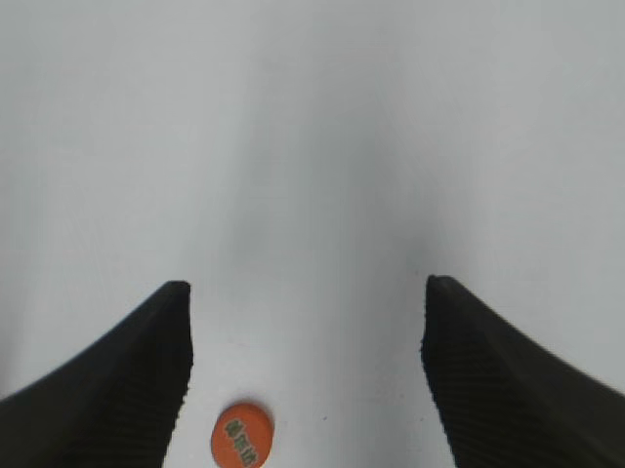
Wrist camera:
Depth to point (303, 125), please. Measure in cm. 24.7 cm
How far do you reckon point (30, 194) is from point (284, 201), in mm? 124 mm
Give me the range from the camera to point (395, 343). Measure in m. 0.237 m
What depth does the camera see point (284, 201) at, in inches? 9.5 in
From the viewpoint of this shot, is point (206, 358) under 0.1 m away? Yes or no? No
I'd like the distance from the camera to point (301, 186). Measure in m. 0.243 m
